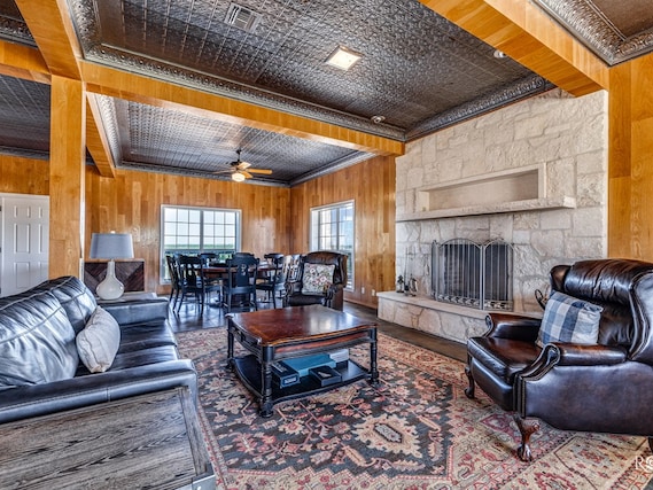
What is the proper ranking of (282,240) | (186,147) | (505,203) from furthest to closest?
(282,240) > (186,147) > (505,203)

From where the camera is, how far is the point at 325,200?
289 inches

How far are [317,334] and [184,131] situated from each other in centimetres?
416

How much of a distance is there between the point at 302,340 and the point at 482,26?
2.38 meters

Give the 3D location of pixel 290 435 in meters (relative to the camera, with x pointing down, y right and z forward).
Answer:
(1.16, -0.22, 2.01)

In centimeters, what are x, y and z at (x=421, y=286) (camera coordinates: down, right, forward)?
(59, 136, 473)

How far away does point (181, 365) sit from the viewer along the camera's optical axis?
5.29 feet

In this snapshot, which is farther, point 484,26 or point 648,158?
point 648,158

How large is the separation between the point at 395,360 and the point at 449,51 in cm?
293

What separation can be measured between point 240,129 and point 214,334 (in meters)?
2.95

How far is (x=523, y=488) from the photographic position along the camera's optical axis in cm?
159

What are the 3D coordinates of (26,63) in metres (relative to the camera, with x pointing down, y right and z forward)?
(-1.48, -2.44, 2.73)

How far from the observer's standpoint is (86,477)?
88cm

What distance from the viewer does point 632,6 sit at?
2435 mm

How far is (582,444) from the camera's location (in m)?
1.94

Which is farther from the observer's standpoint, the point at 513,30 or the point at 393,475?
the point at 513,30

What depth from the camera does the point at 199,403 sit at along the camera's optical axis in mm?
2391

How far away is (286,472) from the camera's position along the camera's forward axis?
1699 millimetres

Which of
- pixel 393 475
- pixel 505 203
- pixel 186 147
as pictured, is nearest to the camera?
pixel 393 475

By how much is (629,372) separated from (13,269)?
835 centimetres

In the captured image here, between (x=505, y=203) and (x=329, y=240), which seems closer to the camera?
(x=505, y=203)

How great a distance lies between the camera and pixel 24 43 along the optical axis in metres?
2.69

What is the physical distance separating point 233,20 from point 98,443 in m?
2.84
